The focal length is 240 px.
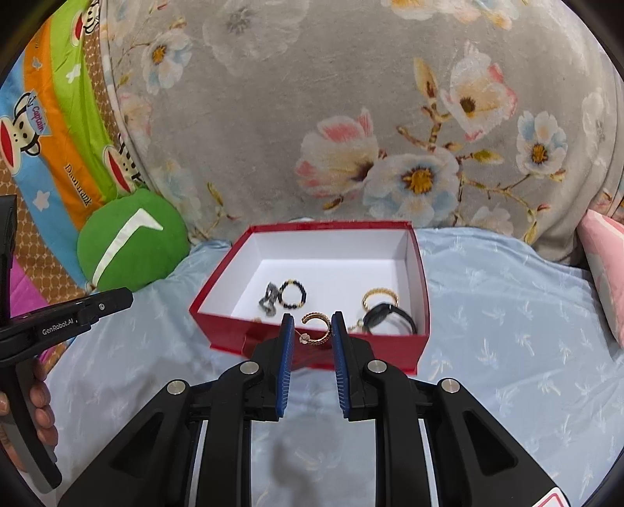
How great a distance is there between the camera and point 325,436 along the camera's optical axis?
22.9cm

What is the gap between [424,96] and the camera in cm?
32.3

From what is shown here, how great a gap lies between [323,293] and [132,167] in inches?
26.16

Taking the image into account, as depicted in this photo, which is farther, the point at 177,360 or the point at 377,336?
the point at 177,360

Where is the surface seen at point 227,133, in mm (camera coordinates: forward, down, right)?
(439, -274, -183)

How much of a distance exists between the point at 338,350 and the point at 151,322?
0.496 m

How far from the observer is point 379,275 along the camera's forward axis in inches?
17.49

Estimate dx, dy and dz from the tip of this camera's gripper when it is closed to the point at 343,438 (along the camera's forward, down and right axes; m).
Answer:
(0.095, 0.166, 0.033)

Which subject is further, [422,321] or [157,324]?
[157,324]

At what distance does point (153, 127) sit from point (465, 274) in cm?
78.5

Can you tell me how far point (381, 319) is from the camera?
0.351 metres

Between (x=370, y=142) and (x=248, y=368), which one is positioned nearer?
(x=248, y=368)

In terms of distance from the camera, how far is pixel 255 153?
1.531ft

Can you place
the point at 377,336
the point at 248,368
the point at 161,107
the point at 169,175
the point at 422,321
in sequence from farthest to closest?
the point at 169,175 → the point at 161,107 → the point at 422,321 → the point at 377,336 → the point at 248,368

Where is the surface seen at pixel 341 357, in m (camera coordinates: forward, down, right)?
(0.089, 0.037, 0.011)

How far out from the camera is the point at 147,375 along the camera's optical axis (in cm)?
30.8

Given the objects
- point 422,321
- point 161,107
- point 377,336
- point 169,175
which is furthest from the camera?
point 169,175

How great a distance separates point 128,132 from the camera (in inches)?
17.87

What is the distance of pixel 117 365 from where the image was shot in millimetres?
320

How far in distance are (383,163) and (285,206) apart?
24.5 centimetres

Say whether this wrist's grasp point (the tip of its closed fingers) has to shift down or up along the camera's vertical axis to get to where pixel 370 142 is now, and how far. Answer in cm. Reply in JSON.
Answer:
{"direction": "up", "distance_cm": 26.5}

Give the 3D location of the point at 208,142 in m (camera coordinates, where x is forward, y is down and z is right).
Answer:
(0.458, -0.267, -0.236)

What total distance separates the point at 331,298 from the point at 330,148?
0.285m

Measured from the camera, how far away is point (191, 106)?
396mm

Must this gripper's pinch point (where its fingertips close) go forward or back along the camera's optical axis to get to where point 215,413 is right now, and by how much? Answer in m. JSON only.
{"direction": "back", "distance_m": 0.074}

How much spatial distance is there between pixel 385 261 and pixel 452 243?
15.7cm

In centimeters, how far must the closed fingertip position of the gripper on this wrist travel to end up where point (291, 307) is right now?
28.9
